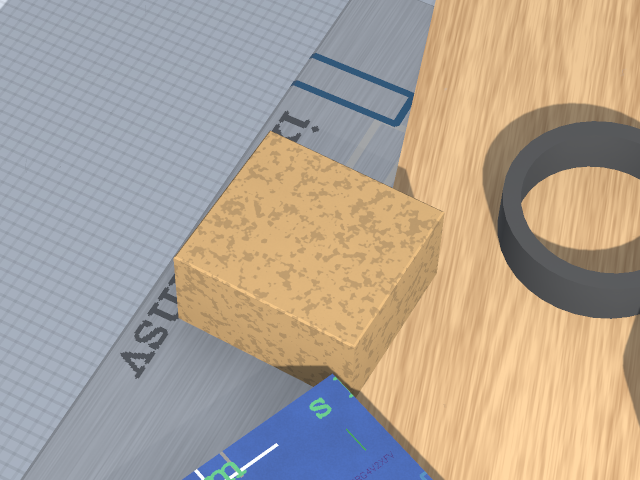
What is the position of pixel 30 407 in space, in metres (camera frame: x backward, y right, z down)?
(-1.520, -0.242, 0.140)

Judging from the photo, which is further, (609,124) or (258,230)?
(609,124)

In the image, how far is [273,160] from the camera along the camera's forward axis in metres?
0.790

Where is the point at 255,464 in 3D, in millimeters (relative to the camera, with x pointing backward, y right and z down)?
(-725, -26, 90)

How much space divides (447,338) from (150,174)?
89.3 cm

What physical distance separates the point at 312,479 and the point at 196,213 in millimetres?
927

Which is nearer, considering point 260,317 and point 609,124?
point 260,317

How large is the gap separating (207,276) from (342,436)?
0.088 meters

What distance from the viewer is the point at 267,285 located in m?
0.753

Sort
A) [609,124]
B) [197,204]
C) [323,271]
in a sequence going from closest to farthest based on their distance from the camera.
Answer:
[323,271] → [609,124] → [197,204]

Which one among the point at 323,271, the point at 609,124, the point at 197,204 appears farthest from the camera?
the point at 197,204

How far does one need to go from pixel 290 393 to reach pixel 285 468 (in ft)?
0.205

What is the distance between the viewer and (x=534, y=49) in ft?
2.929

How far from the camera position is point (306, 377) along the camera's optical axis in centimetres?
77.8

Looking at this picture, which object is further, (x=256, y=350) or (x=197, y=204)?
(x=197, y=204)

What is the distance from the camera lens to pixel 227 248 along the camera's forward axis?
763 millimetres

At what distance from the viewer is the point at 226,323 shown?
780mm

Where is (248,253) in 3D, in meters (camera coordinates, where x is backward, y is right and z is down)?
(-0.762, -0.030, 0.006)

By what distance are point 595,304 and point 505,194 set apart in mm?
64

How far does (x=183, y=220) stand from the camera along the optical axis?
163.1 cm

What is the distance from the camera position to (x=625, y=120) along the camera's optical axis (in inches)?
34.19

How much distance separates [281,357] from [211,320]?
3.5cm

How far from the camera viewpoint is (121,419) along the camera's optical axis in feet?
2.537
